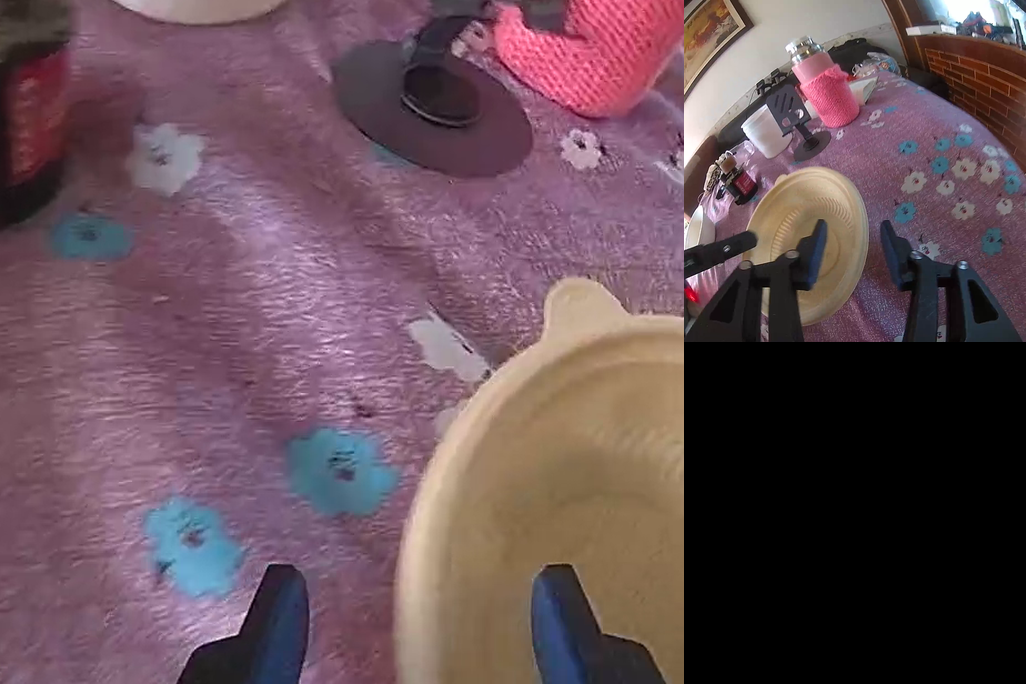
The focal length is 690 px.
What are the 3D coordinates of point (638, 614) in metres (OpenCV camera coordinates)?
(0.079, 0.073, 0.161)

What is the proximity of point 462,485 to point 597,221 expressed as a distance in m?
0.16

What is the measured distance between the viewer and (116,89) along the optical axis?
0.22m

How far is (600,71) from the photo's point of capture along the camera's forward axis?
0.26 m

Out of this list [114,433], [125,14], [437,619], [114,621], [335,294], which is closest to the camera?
[437,619]

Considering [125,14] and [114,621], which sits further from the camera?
[125,14]

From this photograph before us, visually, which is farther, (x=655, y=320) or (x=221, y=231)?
(x=221, y=231)

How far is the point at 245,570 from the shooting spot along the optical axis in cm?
14.7

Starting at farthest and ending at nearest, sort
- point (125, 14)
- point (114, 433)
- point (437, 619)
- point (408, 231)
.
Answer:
point (125, 14)
point (408, 231)
point (114, 433)
point (437, 619)

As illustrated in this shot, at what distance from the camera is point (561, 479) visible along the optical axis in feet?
0.55

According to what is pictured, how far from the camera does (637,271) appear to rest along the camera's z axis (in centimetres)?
23.4

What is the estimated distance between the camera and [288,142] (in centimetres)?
22.2

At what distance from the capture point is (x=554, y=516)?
0.553 feet

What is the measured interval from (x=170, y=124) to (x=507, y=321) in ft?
0.41

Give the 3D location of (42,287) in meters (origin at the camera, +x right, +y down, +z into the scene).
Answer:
(-0.081, -0.016, 0.172)

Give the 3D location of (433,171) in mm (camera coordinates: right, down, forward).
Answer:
(31, -60, 234)

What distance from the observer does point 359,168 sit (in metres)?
0.22

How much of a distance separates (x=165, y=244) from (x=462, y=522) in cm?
11.3

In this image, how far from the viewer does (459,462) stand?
4.90 inches

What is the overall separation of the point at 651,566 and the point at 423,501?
9.2 centimetres

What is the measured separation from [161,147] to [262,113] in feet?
0.13
